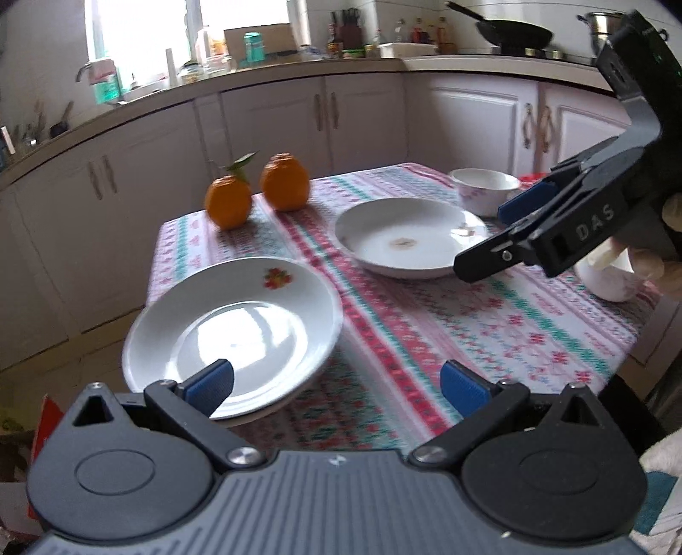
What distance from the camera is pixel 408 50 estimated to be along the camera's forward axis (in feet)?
3.381

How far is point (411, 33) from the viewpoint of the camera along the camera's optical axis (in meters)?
1.151

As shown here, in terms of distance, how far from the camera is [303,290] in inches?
11.08

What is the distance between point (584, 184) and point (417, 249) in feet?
0.843

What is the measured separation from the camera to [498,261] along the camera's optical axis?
14.8 centimetres

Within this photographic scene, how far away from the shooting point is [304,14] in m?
1.177

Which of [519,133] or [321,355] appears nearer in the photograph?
[321,355]

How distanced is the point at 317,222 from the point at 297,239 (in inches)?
2.11

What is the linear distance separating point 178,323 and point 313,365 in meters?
0.151

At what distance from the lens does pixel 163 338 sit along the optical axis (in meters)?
0.252

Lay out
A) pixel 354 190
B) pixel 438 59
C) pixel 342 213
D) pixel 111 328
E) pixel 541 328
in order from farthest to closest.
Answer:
pixel 111 328
pixel 438 59
pixel 354 190
pixel 342 213
pixel 541 328

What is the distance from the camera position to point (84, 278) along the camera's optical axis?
902 mm

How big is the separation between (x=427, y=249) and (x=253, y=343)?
221mm

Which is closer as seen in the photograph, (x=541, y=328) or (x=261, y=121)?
(x=541, y=328)

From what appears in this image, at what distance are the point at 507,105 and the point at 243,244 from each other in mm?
880

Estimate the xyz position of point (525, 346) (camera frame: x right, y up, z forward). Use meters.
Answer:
(0.157, -0.050, 0.230)

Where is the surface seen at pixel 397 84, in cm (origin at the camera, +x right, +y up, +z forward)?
(24.4, 82.9, 109.7)

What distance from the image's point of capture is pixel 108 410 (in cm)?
6.7

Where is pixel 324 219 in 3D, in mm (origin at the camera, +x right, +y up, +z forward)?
(-20, 99, 458)

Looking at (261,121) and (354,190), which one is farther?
(261,121)

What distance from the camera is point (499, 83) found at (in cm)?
73.5

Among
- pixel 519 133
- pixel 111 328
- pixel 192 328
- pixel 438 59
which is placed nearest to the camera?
pixel 192 328

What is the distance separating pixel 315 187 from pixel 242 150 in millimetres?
572
